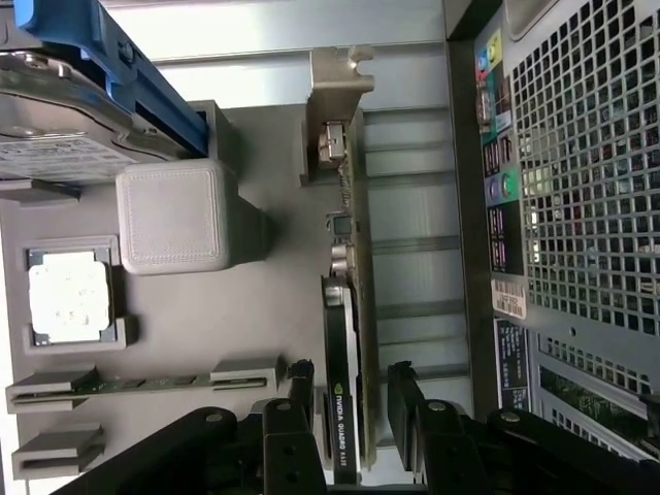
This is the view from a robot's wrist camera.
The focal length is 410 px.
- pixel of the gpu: (344, 351)
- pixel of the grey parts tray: (257, 321)
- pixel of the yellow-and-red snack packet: can't see any yellow-and-red snack packet
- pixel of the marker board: can't see any marker board
